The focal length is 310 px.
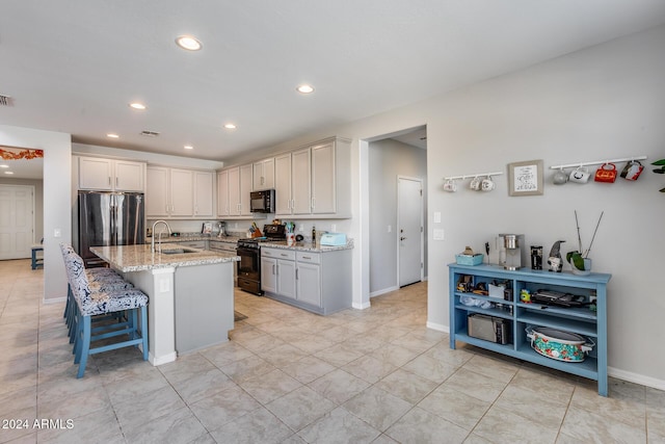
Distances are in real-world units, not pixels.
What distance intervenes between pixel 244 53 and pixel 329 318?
9.95ft

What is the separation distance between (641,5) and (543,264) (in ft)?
6.31

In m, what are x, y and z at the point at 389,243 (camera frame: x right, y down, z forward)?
(0.95, 0.36, 5.25)

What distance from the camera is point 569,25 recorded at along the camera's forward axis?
2.26 metres

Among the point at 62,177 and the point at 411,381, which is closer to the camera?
the point at 411,381

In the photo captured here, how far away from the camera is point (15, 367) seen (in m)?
2.67

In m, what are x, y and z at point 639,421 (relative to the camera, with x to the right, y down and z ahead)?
(1.89, 1.23, 1.94)

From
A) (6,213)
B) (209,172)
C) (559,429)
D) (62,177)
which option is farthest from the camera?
(6,213)

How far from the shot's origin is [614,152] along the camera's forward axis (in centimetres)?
245

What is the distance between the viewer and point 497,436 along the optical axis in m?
1.82

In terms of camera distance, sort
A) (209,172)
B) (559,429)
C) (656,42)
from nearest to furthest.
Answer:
(559,429) → (656,42) → (209,172)

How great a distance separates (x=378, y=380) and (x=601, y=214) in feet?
7.24

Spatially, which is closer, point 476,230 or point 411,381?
point 411,381

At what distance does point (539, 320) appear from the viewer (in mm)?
2543

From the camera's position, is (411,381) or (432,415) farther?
(411,381)

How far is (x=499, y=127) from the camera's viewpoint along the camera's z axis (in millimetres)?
3047

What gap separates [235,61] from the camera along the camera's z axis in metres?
2.73

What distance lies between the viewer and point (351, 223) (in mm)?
4496

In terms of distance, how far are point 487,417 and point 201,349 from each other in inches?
97.2

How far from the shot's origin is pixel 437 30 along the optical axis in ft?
7.54

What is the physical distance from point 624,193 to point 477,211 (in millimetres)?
1109

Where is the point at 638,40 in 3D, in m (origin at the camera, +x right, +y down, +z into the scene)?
(2.31, -1.37, 2.37)

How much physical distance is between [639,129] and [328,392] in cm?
303
